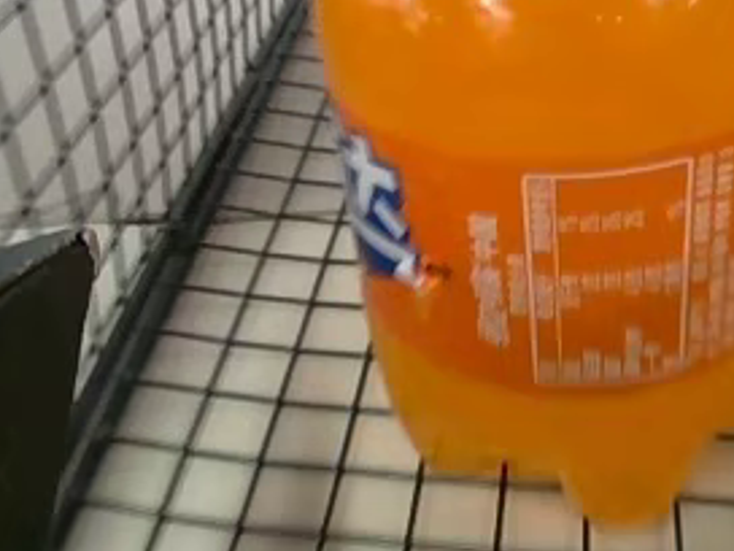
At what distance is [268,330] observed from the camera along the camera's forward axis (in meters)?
0.20

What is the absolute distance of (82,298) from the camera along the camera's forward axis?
98 millimetres

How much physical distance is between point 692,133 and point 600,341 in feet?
0.09

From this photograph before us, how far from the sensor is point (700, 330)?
127 millimetres

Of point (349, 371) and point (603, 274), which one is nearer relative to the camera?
point (603, 274)

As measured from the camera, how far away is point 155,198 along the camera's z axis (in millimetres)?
228

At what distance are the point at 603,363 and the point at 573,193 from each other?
0.02 m

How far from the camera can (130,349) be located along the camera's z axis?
0.635 ft

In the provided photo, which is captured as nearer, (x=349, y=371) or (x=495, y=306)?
(x=495, y=306)

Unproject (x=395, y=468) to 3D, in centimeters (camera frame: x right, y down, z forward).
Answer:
(0.4, 3.0, 16.7)

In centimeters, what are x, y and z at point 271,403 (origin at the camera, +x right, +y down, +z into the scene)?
(-1.6, 2.1, 18.0)

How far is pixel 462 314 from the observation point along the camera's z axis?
13.0cm

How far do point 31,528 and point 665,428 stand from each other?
0.276ft

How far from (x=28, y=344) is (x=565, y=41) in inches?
2.39

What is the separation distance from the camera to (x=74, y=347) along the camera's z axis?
0.09 meters

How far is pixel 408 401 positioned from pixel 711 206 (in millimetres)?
53

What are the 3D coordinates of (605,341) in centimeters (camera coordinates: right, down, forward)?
(2.8, 0.8, 12.6)

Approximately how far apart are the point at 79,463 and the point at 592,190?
10.0 centimetres

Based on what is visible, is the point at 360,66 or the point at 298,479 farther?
the point at 298,479

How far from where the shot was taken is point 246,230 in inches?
8.54

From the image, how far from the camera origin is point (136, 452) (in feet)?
0.57
